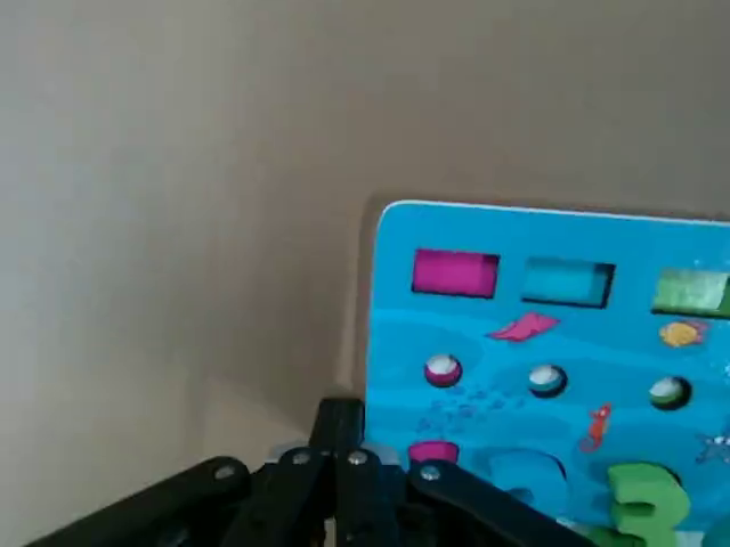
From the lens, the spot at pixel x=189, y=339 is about 0.152 metres away.
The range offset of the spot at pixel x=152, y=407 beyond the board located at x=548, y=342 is 0.030 metres.
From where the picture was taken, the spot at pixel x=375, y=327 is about 0.134 metres away.
